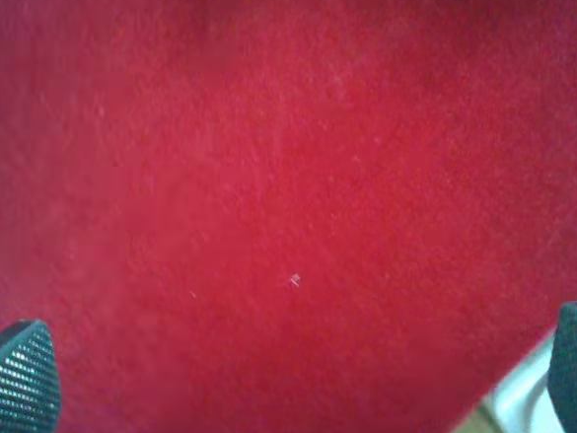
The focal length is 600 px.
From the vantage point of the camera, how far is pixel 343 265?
361 millimetres

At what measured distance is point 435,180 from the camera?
36.0 centimetres

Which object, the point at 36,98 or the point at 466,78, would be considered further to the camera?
the point at 36,98

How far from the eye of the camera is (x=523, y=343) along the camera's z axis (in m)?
0.344

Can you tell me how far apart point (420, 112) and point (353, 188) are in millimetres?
61

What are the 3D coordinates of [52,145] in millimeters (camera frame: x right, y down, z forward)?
(-153, -46, 394)

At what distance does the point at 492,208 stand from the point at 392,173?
0.202 feet

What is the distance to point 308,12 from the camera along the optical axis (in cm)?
38.0

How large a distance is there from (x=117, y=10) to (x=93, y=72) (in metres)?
0.044

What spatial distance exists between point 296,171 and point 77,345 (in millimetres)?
175

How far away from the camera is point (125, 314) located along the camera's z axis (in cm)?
37.7

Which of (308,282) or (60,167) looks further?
(60,167)

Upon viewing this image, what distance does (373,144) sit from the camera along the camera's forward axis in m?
0.366

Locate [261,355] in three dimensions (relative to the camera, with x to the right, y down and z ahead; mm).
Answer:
(-16, 84, 363)

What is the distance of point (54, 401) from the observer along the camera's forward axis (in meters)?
0.119

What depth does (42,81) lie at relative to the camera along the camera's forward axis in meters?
0.399

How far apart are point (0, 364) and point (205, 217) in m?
0.278

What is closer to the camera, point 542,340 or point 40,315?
point 542,340

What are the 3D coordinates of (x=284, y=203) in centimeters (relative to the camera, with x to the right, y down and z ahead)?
(-0.2, -0.8, 37.0)

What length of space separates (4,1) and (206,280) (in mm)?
235

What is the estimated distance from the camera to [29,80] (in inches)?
15.77
